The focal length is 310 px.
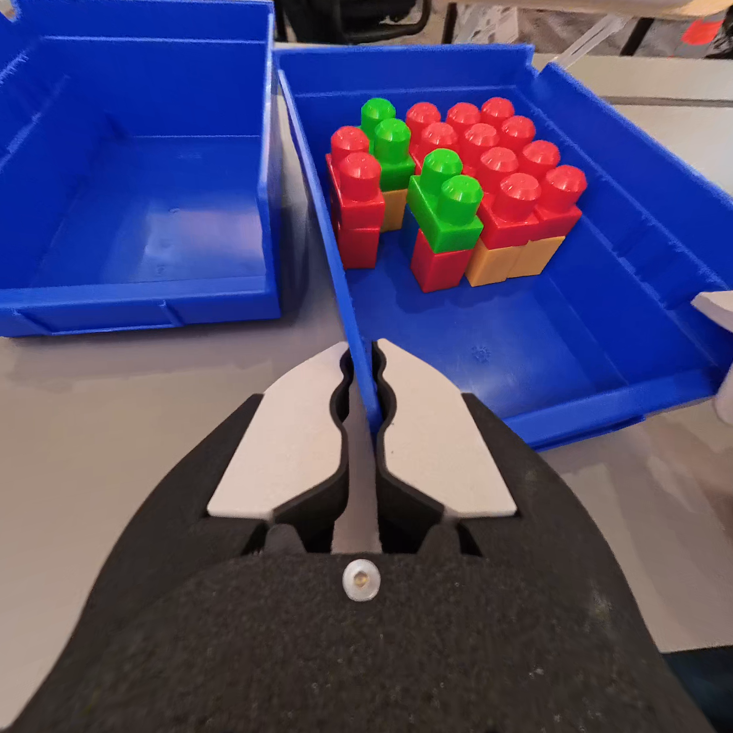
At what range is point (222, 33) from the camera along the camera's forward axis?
11.14 inches

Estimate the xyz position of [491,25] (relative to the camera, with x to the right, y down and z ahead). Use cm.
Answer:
(70.2, -191.9, 172.8)

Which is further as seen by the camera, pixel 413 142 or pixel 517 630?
pixel 413 142

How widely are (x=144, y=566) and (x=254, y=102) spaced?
42.3 centimetres

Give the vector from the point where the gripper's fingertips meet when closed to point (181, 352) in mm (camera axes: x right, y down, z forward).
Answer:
(-129, 0, 73)

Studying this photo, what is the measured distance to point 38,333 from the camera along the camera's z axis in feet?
0.620

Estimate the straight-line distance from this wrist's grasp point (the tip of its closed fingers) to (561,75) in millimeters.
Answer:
262

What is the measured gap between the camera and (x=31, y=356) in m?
0.209

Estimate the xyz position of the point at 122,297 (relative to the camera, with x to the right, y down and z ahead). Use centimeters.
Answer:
(-13.6, -3.8, 17.2)

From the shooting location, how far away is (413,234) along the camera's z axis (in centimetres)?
23.8

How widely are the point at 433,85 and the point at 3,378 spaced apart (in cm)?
37.9

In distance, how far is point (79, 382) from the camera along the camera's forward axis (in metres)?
0.202

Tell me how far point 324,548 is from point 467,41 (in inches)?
102.96

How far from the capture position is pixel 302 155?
0.513 ft

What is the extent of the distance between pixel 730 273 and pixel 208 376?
30.4 cm

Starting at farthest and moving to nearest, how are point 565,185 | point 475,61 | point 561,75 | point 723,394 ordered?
point 475,61
point 561,75
point 565,185
point 723,394

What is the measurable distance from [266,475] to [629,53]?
3336 mm

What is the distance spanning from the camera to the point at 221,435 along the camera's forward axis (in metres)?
0.080

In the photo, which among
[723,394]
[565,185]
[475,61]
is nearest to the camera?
[723,394]

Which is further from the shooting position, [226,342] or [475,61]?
[475,61]

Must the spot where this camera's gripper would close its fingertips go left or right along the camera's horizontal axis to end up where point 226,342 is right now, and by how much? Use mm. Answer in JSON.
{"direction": "left", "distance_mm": 100}

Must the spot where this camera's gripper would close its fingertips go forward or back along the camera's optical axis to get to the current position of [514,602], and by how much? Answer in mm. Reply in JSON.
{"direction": "back", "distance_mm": 97}

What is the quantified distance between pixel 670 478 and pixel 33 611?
1.155 ft

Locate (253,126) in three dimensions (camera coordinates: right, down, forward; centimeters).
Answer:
(-12.6, -26.7, 34.2)

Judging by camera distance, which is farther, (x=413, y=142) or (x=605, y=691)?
(x=413, y=142)

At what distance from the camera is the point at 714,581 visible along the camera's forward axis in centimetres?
16.5

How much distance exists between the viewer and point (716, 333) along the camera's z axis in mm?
168
